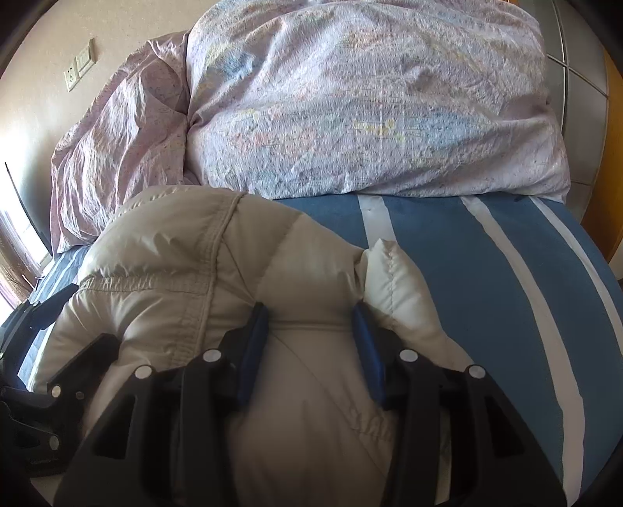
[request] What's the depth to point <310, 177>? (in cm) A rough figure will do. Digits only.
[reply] 26
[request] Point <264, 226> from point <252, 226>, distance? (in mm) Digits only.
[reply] 7
